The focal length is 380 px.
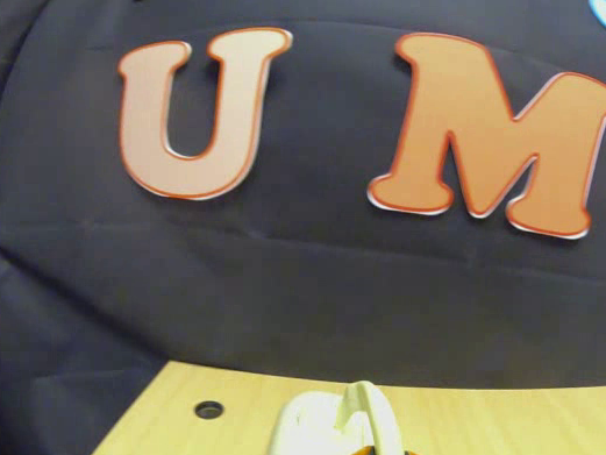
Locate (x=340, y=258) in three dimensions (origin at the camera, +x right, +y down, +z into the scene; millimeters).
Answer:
(61, 59, 612)

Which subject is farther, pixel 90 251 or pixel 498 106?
pixel 90 251

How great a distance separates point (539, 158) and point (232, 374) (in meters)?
0.745

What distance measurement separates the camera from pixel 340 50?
51.3 centimetres

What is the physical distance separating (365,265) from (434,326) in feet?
0.602

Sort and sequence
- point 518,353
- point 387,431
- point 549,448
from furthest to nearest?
point 518,353 > point 549,448 > point 387,431

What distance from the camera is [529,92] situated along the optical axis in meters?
0.468

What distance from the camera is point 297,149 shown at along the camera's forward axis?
1.872 ft

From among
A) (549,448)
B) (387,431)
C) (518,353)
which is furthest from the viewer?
(518,353)

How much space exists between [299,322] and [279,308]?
4.8 centimetres

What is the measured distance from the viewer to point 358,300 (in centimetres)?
63.0

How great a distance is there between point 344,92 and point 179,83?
11.23 inches

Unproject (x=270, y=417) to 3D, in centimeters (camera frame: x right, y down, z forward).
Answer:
(-7.5, 37.5, 58.6)

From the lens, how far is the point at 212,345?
71.9 centimetres

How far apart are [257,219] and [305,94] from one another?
238mm

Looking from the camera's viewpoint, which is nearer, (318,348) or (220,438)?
(220,438)

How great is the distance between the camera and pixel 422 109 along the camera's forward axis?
1.683 ft

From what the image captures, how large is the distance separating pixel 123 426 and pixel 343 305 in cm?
48.3

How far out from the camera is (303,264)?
0.627 meters

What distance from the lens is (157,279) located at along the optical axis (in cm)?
68.7

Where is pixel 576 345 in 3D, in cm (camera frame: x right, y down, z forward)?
(54.8, 25.4, 56.7)

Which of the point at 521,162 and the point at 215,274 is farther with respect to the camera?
the point at 215,274

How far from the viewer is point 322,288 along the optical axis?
63.4 centimetres
